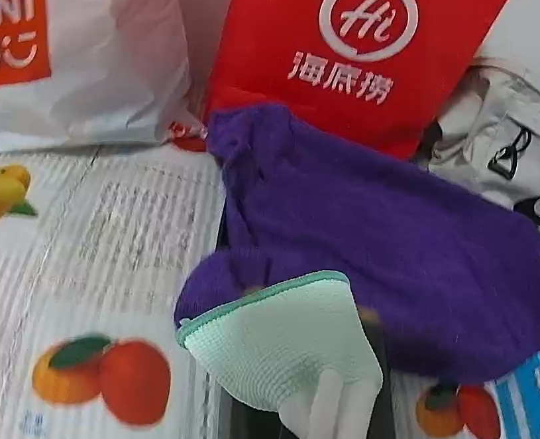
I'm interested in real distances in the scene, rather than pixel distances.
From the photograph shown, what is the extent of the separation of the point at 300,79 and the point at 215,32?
0.312 ft

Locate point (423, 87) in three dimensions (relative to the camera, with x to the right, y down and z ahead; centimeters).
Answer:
(14.3, -13.7, 36.7)

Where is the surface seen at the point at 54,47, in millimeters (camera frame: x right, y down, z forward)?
(-146, -124, 232)

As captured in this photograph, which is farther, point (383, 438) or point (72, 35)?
point (72, 35)

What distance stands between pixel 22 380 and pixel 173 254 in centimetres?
13.3

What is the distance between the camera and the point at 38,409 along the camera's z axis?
0.18m

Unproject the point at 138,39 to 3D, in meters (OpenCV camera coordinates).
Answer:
(-0.098, -0.137, 0.271)

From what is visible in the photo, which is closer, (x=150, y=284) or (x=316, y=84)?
(x=150, y=284)

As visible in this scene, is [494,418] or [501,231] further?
[501,231]

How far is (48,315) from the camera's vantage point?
0.727ft

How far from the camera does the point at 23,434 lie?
6.59 inches

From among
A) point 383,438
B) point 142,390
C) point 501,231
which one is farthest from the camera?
point 501,231

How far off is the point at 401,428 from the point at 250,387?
0.16 meters

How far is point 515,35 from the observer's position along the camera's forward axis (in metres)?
0.43

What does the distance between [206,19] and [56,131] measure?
0.571 feet

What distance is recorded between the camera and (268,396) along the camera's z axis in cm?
11.6

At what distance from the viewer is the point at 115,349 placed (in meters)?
0.22

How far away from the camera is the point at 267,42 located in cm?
34.0

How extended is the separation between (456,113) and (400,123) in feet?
0.26

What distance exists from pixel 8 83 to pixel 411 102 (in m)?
0.35

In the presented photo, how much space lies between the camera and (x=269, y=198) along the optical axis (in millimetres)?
328

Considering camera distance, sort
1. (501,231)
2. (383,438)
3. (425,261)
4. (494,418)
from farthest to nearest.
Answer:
1. (501,231)
2. (425,261)
3. (494,418)
4. (383,438)

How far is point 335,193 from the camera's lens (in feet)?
1.21
